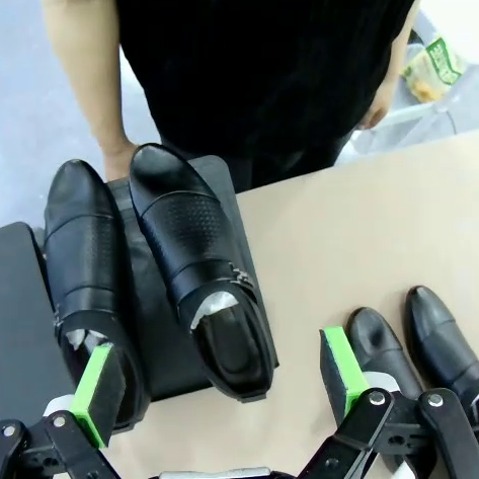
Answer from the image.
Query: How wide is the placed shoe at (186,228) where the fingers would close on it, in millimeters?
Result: approximately 77 millimeters
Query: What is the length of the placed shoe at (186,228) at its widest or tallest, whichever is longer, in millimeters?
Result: approximately 268 millimeters
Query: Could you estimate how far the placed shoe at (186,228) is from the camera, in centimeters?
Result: approximately 33.6 centimeters
